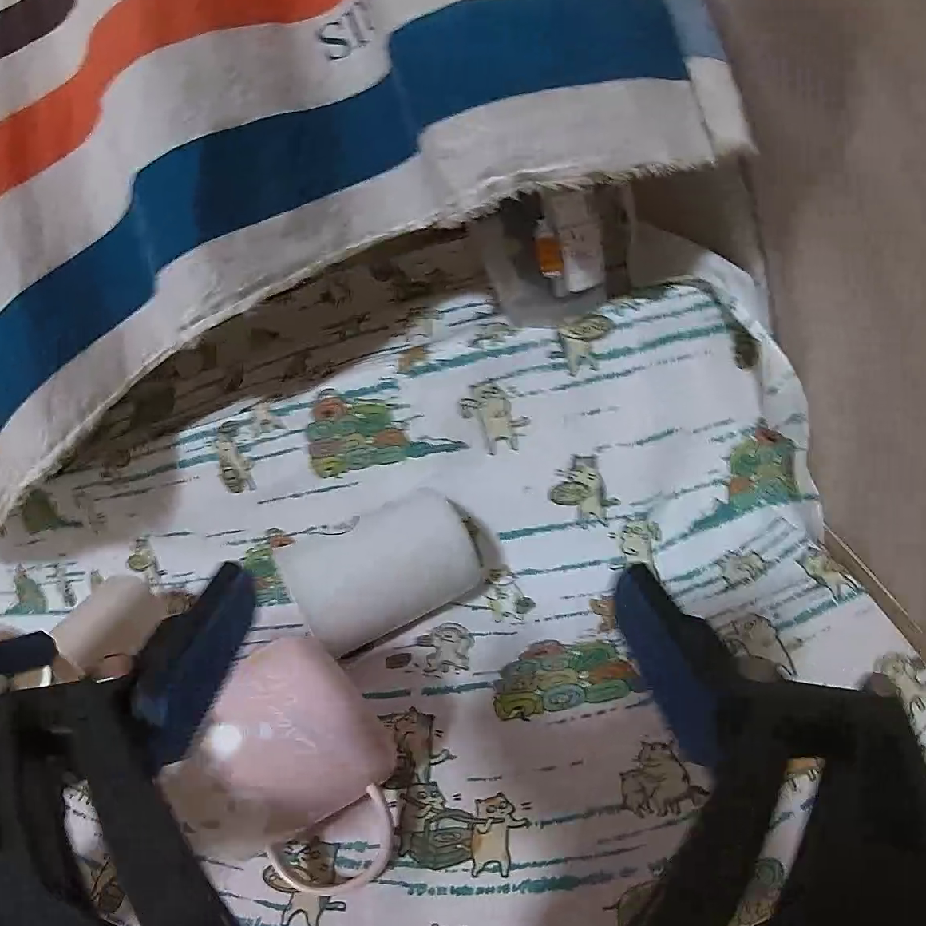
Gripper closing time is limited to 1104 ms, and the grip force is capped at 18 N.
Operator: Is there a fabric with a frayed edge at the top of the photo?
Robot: Yes, a striped cloth with a frayed edge hangs across the top.
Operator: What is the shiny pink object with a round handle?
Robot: A mug
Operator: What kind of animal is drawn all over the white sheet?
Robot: Cartoon cats
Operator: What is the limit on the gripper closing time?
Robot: The gripper closing time is limited to 1104 ms.
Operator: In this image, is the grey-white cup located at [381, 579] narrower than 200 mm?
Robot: yes
